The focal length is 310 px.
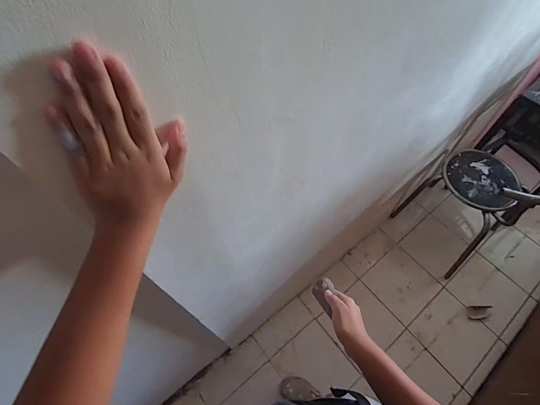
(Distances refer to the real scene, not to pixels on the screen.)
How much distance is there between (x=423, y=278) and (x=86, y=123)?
69.84 inches

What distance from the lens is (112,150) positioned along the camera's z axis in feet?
0.873

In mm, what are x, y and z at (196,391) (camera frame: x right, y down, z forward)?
(-321, 834, 1407)

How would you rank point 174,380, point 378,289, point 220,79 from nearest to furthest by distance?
point 220,79, point 174,380, point 378,289

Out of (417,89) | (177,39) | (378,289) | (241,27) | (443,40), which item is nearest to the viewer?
(177,39)

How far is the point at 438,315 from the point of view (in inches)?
61.30

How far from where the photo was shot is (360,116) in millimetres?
679

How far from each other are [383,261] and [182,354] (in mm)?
1102

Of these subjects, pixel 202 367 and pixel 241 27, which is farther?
pixel 202 367

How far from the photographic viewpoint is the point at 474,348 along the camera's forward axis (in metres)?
1.480

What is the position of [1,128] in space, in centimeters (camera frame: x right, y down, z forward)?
(-18.6, -5.2, 22.1)

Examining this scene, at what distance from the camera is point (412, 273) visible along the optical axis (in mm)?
1655

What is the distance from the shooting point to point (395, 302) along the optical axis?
158.6cm

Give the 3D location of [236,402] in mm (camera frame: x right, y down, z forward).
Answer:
(-142, 868, 1380)

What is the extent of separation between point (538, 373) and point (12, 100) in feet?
5.317

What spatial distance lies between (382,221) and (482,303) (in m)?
0.655

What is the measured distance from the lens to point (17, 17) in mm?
185

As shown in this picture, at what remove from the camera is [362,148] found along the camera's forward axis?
0.738 metres

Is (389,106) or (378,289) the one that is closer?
(389,106)

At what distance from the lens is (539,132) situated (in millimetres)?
1391

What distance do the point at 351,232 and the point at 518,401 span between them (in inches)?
36.48

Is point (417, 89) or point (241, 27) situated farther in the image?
point (417, 89)

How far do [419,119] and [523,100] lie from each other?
905 millimetres
